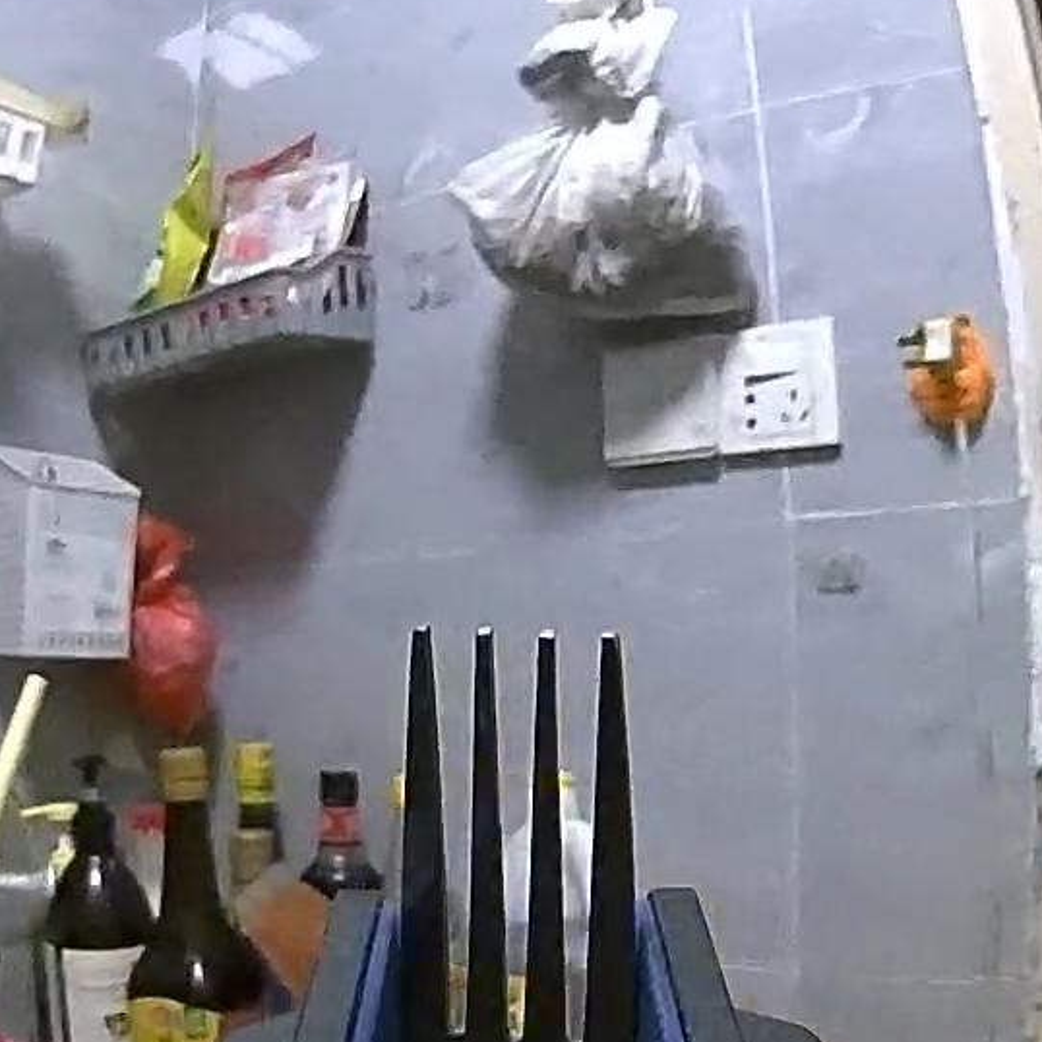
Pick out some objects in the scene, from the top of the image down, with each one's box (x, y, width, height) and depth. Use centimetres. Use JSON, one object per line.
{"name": "white plastic basket", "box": [83, 248, 293, 145], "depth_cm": 90.4}
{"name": "white wall socket", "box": [719, 318, 122, 139], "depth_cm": 76.2}
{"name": "red plastic bag", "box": [128, 513, 91, 227], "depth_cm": 96.2}
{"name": "dark glass bottle", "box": [229, 740, 54, 164], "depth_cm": 87.4}
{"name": "dark glass bottle", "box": [302, 771, 81, 130], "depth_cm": 88.9}

